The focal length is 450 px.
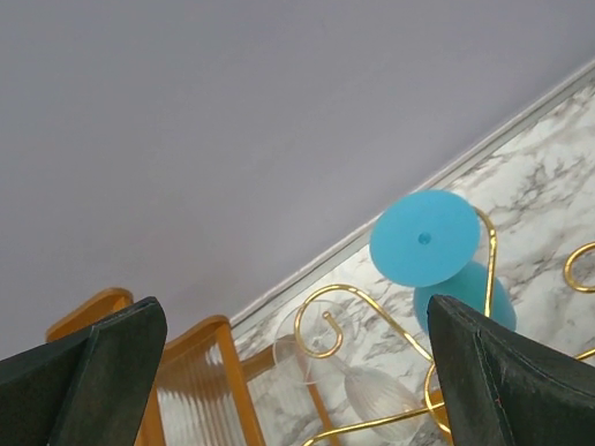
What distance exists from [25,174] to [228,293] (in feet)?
1.15

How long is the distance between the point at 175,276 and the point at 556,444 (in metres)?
0.66

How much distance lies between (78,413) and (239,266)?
0.64 meters

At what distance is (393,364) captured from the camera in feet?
2.01

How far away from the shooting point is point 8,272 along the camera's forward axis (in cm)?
57.4

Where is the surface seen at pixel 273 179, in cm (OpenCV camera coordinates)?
(-3.3, -6.2, 65.1)

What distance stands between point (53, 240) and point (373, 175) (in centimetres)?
45.9

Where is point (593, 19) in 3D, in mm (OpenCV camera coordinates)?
(464, -320, 700)

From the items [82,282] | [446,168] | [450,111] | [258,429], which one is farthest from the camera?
[446,168]

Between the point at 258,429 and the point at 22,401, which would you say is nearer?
the point at 22,401

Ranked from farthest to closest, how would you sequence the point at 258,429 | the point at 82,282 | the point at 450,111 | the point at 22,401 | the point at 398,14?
1. the point at 450,111
2. the point at 82,282
3. the point at 398,14
4. the point at 258,429
5. the point at 22,401

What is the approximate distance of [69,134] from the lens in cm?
50.4

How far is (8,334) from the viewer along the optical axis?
24.89 inches

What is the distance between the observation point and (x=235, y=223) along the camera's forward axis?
2.203 ft

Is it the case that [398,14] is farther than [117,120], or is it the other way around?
[398,14]

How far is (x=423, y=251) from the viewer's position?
11.74 inches

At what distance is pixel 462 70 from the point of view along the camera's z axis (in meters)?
0.66

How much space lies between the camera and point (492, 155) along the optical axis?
731mm

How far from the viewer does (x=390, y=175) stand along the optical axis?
0.73m

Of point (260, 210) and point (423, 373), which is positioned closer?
point (423, 373)

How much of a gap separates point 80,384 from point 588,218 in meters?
0.68

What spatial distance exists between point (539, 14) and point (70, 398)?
765 mm

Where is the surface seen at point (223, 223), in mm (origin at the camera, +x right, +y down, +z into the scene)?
(-107, 1, 662)
